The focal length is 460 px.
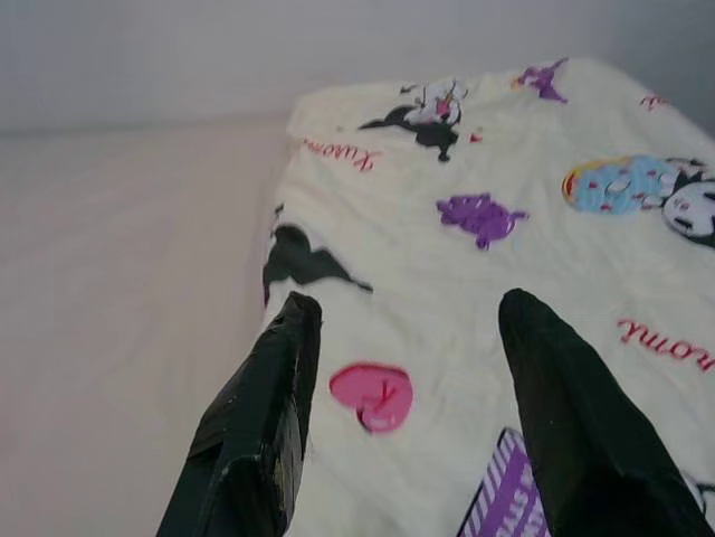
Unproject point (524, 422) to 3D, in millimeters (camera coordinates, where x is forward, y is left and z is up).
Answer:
(91, -33, -31)

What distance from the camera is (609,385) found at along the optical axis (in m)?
0.071

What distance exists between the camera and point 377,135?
751 mm

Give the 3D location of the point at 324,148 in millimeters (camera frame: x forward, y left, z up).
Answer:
(730, 59, 193)

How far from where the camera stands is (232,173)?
814 mm

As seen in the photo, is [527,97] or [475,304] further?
[527,97]

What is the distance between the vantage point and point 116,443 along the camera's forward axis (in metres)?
0.447

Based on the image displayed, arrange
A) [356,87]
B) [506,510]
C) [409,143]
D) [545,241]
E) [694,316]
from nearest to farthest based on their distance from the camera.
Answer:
[506,510] → [694,316] → [545,241] → [409,143] → [356,87]

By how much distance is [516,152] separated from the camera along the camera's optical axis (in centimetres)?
69.4

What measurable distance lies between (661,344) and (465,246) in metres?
0.219

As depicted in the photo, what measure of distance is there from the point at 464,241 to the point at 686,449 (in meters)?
0.292

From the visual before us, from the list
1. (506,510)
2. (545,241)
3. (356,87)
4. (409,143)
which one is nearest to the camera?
(506,510)

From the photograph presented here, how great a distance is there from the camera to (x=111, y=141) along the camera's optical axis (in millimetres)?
945

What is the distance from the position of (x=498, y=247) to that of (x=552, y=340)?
0.473m

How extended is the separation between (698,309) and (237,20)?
878 mm

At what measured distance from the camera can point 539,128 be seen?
0.740 metres

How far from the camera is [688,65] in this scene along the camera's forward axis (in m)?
0.930

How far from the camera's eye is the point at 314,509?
32.6 cm

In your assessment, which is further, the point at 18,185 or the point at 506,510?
the point at 18,185

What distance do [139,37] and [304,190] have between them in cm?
55.1

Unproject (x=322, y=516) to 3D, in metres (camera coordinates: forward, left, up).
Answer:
(0.323, 0.028, -0.175)

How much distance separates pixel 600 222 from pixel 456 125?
303 millimetres
